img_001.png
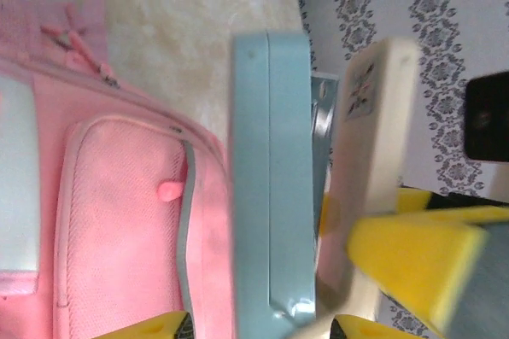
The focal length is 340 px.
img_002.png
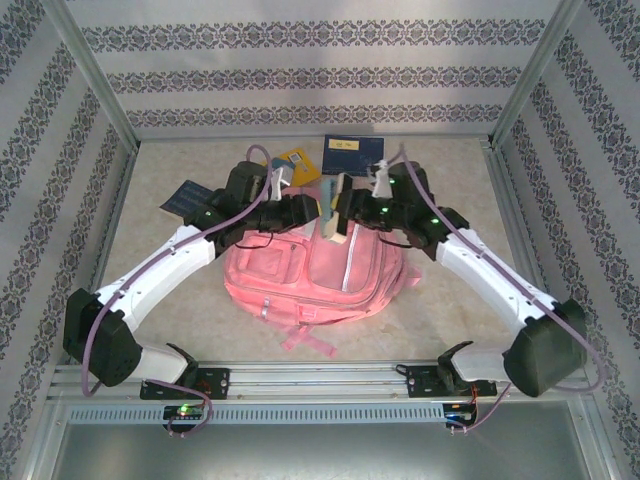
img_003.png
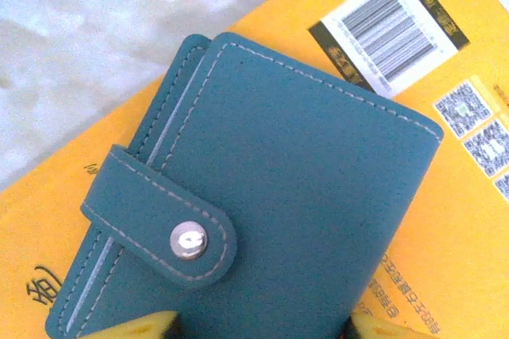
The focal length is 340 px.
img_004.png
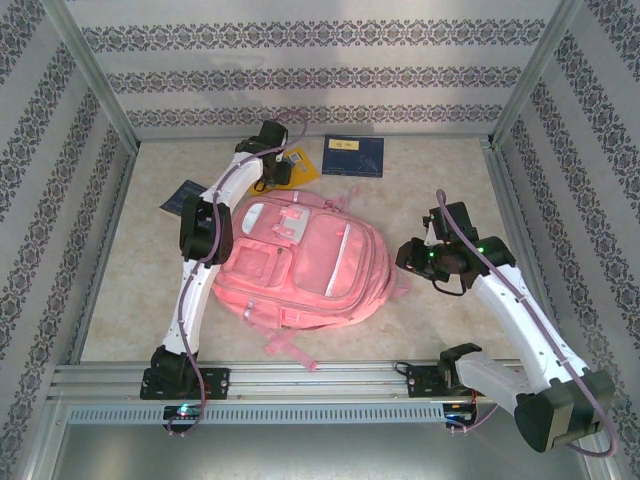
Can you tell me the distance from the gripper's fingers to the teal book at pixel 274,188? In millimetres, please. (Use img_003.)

roughly 39 millimetres

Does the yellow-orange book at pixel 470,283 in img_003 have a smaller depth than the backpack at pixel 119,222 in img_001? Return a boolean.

true

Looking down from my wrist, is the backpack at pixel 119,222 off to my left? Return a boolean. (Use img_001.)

true

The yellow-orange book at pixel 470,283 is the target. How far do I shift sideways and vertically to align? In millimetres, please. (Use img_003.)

65 millimetres right, 3 millimetres up

